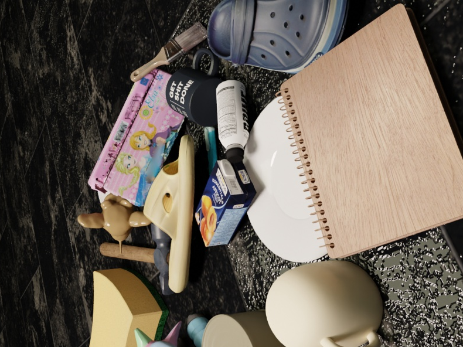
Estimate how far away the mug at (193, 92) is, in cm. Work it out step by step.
Opposite edges: (202, 47), (202, 126)
Physical span ≈ 11.6 cm
Span in the image = 126 − 47 = 79 px
Focal length ≈ 540 px
Distance from the camera = focal length × physical span ÷ span in the image = 540 × 11.6 ÷ 79 = 79.3 cm
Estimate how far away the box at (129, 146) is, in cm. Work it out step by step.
Opposite edges: (171, 74), (114, 194)
Physical span ≈ 23.0 cm
Span in the image = √((171 − 114)² + (194 − 74)²) = 133 px
Distance from the camera = focal length × physical span ÷ span in the image = 540 × 23.0 ÷ 133 = 93.4 cm
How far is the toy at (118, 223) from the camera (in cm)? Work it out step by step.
Opposite edges: (81, 214), (120, 253)
Physical span ≈ 10.1 cm
Span in the image = √((120 − 81)² + (253 − 214)²) = 55 px
Distance from the camera = focal length × physical span ÷ span in the image = 540 × 10.1 ÷ 55 = 99.2 cm
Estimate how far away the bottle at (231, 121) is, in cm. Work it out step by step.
Opposite edges: (230, 80), (236, 162)
Physical span ≈ 11.3 cm
Span in the image = √((236 − 230)² + (162 − 80)²) = 82 px
Distance from the camera = focal length × physical span ÷ span in the image = 540 × 11.3 ÷ 82 = 74.4 cm
